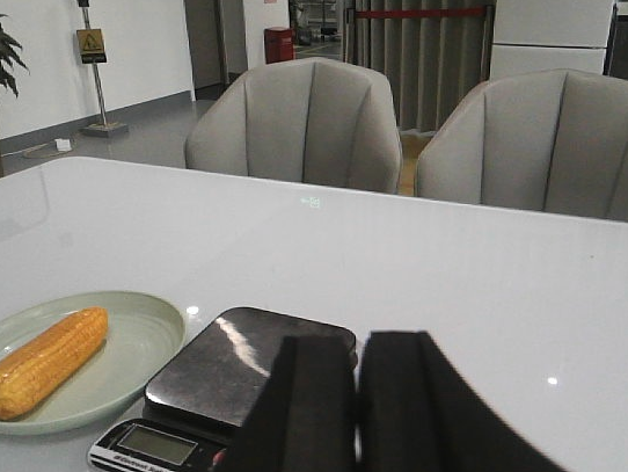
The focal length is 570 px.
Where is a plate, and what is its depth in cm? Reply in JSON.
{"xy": [146, 332], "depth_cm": 56.6}
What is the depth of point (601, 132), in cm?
106.8
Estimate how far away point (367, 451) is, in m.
0.082
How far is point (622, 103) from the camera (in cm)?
105.4
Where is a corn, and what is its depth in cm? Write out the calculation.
Location: (17, 384)
Edges: (29, 342), (63, 381)
Span in the image = √((63 - 29)² + (381 - 342)²) = 52 px
Physical span ≈ 4.4 cm
Depth = focal length × physical span / span in the image = 570 × 4.4 / 52 = 48.2 cm
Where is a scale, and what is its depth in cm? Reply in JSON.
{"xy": [165, 454], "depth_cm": 40.4}
